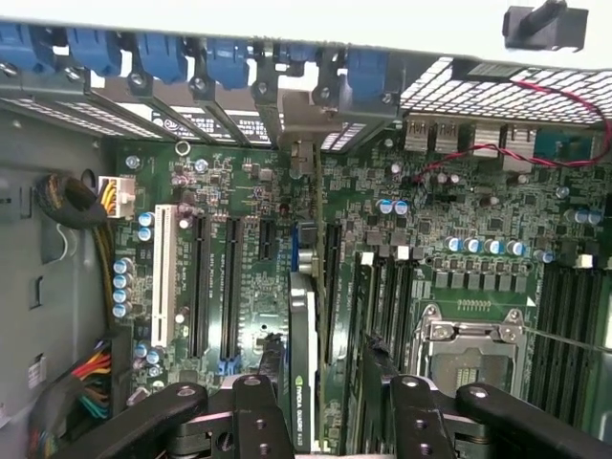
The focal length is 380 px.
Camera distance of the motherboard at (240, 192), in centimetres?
About 23.4 cm.
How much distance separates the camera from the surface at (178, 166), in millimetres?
About 231 mm.
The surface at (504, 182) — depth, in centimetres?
About 23.8 cm.
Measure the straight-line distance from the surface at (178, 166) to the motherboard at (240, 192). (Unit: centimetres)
About 4.1 cm.
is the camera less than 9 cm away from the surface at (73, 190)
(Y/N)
N.
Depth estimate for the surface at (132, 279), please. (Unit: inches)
About 9.2 in.
